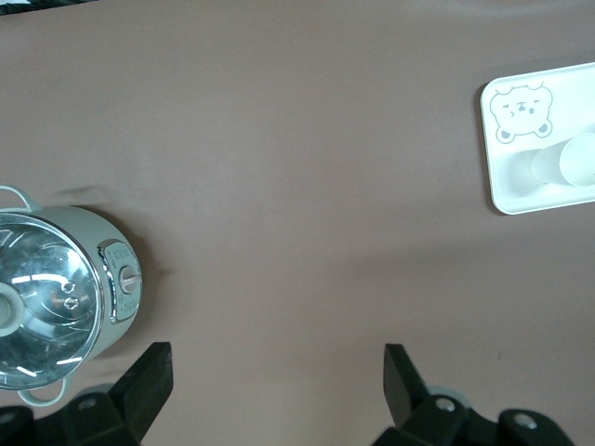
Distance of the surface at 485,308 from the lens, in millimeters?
613mm
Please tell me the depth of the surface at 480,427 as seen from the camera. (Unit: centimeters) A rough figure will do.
10cm
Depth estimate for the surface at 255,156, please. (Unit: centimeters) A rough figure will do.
59cm
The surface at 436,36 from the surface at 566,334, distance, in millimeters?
550mm
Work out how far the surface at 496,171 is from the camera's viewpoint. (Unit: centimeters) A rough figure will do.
59cm
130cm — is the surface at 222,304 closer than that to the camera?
Yes
